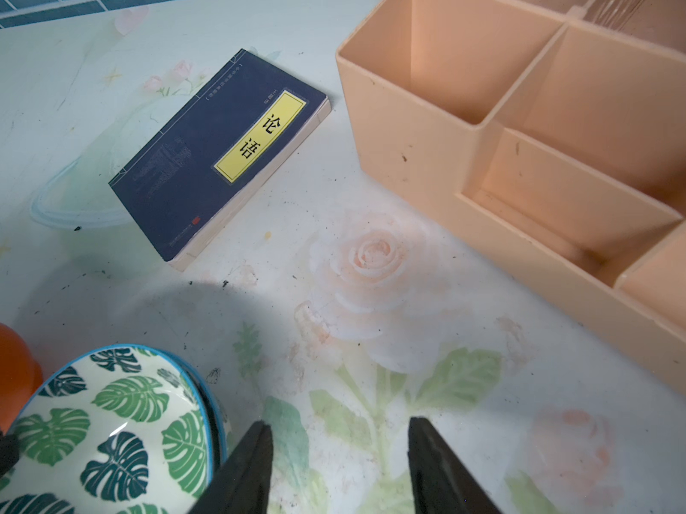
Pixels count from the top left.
pixel column 9, row 150 observed depth - 34.5 centimeters
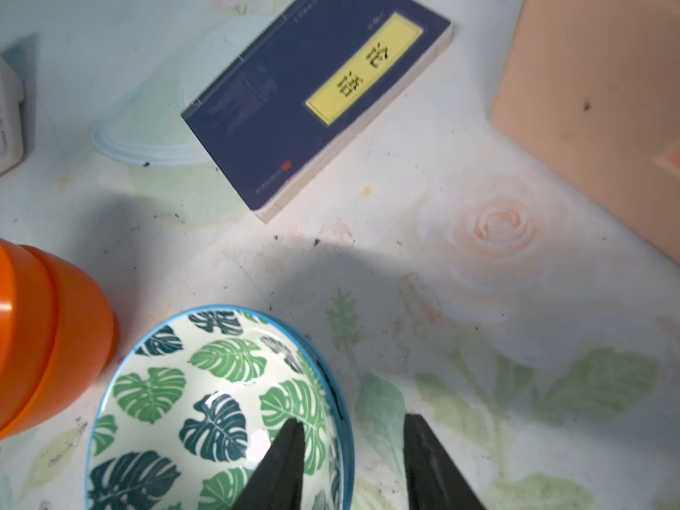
pixel column 46, row 168 observed depth - 29.6 centimeters
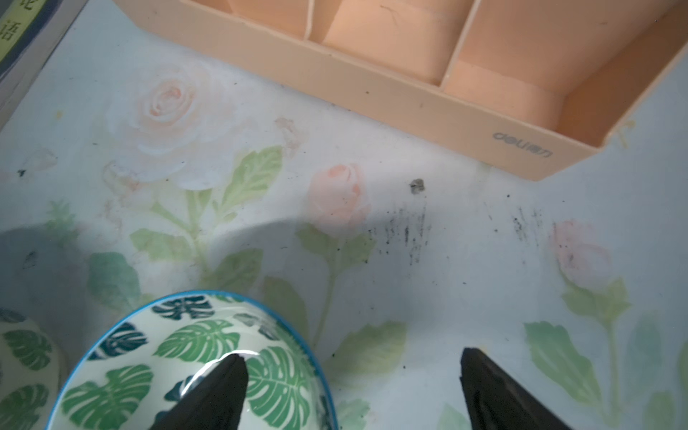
pixel column 226, row 63 observed depth - 19.1 centimeters
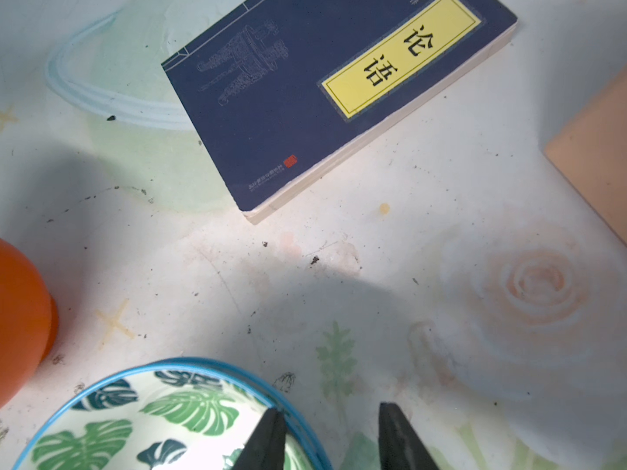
pixel column 535, row 154 observed depth - 16.1 centimeters
